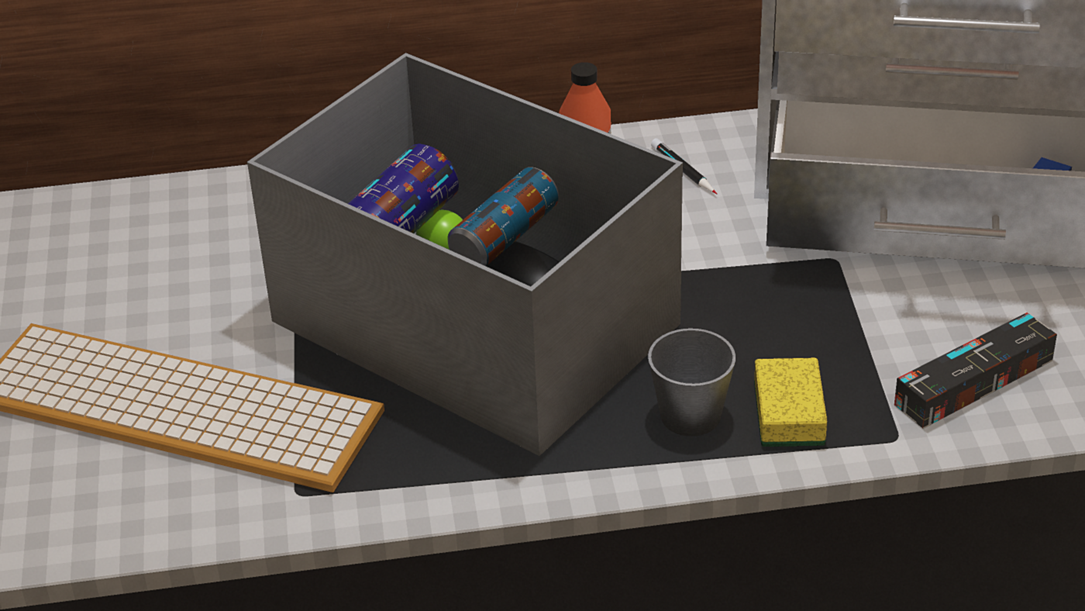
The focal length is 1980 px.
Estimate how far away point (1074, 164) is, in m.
2.359
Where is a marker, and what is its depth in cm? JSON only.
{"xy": [687, 167], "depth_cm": 242.1}
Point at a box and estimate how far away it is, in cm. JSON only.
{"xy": [974, 370], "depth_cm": 207.5}
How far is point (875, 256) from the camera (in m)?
2.293
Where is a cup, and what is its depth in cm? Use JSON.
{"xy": [691, 379], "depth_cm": 210.1}
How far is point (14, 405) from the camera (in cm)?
211.9
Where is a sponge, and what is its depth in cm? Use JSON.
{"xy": [790, 402], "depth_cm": 205.2}
